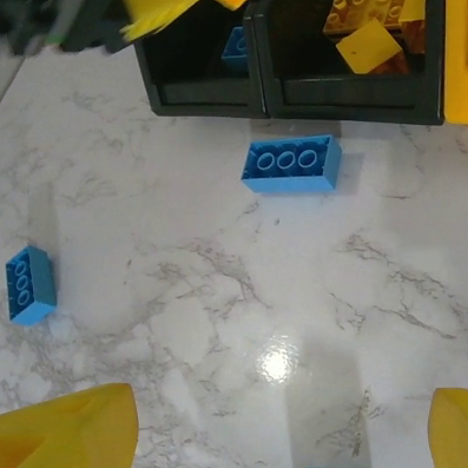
Prompt: Plotting raw top-origin pixel (x, y) centers on a standard y-up chart, which point sits nearer the chart's top, the blue brick @ column 287, row 165 or the yellow brick @ column 370, row 45?
Response: the blue brick

Prompt: If you index the photo as a matrix with rows counted from the top, does the yellow brick @ column 370, row 45 sit in a later row than the blue brick @ column 287, row 165?
Response: no

Prompt: Which of the image's two halves, right or left, should you print if you want the yellow brick @ column 370, row 45 in the print?
Response: right

Prompt: Suppose a bug flipped the camera feed horizontally. Would the yellow brick @ column 370, row 45 then show up to the right or left of the blue brick @ column 287, row 165?
Response: left

